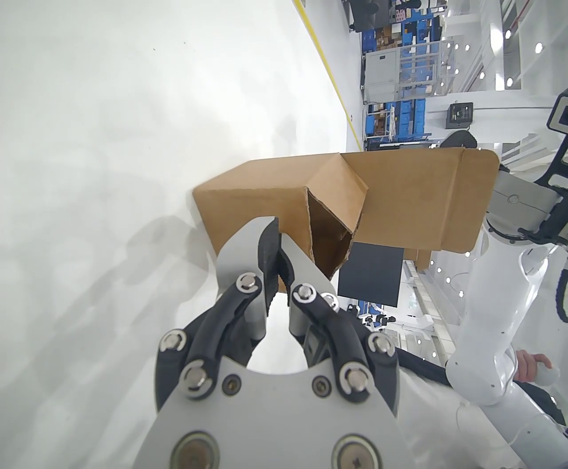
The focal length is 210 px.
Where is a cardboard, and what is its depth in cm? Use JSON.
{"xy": [424, 199], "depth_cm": 15.3}
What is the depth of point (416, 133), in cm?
578.9
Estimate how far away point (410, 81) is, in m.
4.638
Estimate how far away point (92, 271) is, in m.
0.093
